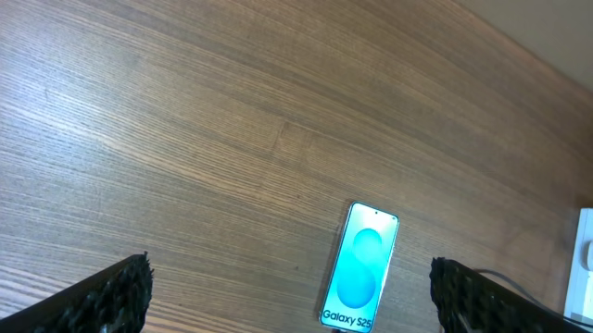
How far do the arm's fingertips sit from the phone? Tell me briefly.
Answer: 28.8 centimeters.
